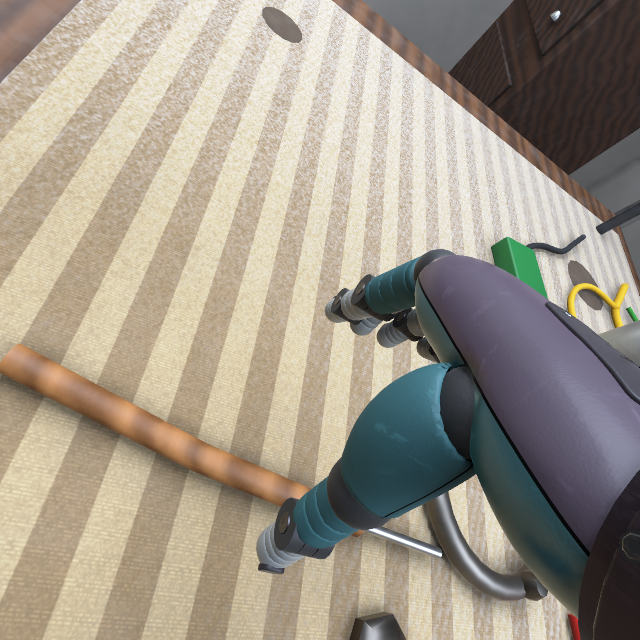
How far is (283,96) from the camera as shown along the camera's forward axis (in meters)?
0.556

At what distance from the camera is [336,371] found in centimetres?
42.0

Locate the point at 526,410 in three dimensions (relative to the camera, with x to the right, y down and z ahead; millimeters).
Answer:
(39, 17, 78)

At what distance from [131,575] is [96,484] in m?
0.062

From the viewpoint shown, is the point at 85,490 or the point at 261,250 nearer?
the point at 85,490

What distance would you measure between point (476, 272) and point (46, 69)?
45.1 cm

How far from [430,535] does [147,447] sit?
284 millimetres

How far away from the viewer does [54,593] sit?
242 mm

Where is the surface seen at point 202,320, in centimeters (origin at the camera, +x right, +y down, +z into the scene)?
(-10.4, 0.0, 36.2)

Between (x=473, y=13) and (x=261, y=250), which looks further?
(x=473, y=13)

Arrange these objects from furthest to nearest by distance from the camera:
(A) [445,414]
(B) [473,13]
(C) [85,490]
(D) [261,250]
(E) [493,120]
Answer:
1. (B) [473,13]
2. (E) [493,120]
3. (D) [261,250]
4. (C) [85,490]
5. (A) [445,414]

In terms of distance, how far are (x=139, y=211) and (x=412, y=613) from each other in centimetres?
43.2

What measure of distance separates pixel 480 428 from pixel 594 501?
2.4 centimetres

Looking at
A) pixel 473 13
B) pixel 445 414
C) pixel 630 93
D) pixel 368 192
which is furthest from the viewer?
pixel 473 13

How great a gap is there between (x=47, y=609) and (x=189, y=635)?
0.088 metres

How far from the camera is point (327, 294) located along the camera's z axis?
0.455 metres

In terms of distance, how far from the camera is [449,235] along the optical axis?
64.6 cm

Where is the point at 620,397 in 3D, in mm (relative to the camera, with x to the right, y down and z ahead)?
(55, 14, 75)

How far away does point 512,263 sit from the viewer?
2.145 feet

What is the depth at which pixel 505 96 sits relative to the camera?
1273 millimetres

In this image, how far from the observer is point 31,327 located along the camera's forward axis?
0.951ft

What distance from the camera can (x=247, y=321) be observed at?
1.268ft

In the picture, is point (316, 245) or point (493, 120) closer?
point (316, 245)
